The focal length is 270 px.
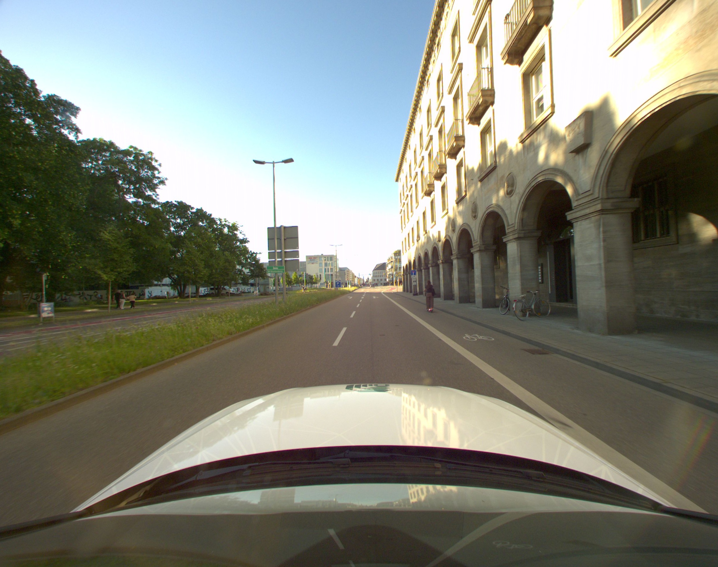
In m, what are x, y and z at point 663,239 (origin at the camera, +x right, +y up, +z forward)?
(9.32, 1.30, 8.37)

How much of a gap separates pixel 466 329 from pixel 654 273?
6.33 meters

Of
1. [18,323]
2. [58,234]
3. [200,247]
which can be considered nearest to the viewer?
[18,323]

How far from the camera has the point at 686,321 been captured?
744 centimetres

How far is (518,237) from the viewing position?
33.5 feet

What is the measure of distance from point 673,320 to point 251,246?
53.6 m

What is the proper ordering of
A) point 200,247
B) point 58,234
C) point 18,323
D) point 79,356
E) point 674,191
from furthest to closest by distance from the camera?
1. point 200,247
2. point 58,234
3. point 18,323
4. point 674,191
5. point 79,356

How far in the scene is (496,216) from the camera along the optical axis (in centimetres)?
1311

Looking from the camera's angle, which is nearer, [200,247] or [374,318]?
[374,318]

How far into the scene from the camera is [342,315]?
13337mm

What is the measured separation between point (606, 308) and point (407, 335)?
4.96 m

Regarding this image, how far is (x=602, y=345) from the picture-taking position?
18.4 feet

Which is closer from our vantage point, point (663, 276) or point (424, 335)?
point (424, 335)

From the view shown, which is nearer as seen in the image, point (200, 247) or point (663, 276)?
point (663, 276)

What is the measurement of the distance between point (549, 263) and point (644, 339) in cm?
842

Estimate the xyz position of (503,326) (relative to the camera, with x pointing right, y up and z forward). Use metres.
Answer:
(4.41, -1.40, 8.50)

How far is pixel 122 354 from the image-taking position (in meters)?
4.90

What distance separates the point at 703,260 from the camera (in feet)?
24.3

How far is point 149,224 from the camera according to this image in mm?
32185

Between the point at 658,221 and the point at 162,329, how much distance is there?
1568 centimetres

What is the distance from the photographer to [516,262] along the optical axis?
10.5 meters

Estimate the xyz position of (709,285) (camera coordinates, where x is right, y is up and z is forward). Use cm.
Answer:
(940, -11, 731)

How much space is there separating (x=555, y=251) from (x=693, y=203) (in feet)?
18.0
